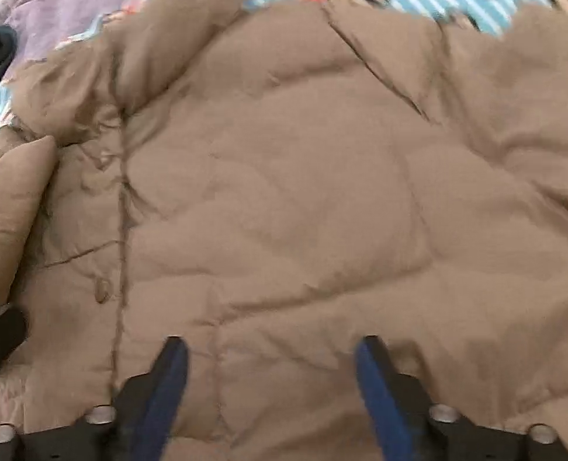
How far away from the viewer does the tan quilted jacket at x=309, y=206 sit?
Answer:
0.162 m
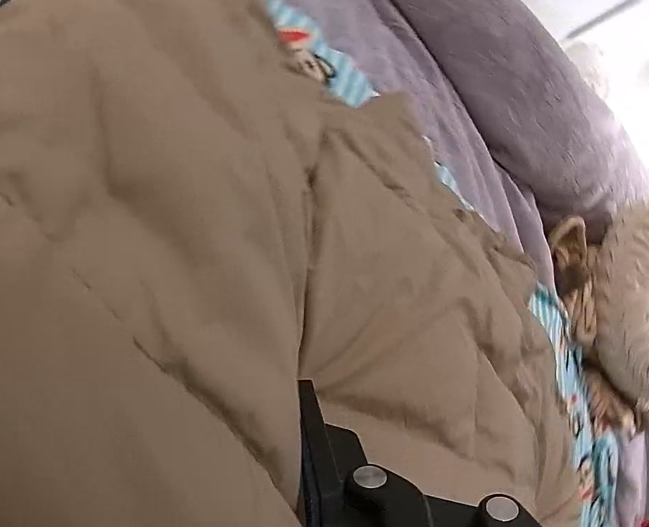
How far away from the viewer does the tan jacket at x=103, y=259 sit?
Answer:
0.073 m
